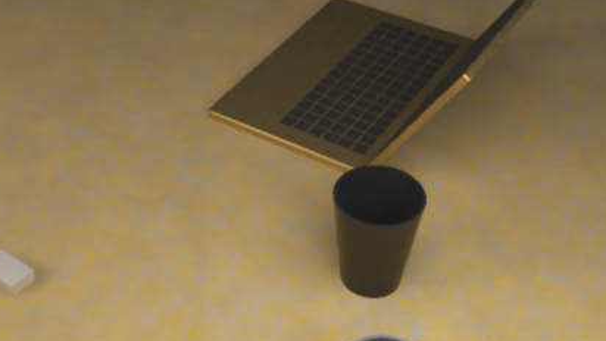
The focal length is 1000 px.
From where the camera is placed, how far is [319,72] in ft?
4.120

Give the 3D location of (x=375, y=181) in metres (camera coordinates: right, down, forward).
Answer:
(0.070, 0.010, 0.981)

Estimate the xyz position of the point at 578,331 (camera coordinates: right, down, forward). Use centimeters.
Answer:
(25.7, 15.0, 96.9)

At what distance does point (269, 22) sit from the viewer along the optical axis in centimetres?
136.4

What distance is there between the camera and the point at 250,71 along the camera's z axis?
125.4 cm

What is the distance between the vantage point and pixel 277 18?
4.503 feet

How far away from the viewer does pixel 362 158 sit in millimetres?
1132

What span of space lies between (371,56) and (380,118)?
5.09 inches

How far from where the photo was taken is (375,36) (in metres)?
1.323

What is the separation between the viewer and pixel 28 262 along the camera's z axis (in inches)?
39.55

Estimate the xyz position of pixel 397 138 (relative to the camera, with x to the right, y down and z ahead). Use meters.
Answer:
(0.099, -0.034, 1.057)

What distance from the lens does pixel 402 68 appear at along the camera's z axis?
4.155 feet

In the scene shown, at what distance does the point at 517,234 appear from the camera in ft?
3.494

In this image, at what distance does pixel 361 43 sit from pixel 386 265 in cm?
43.8
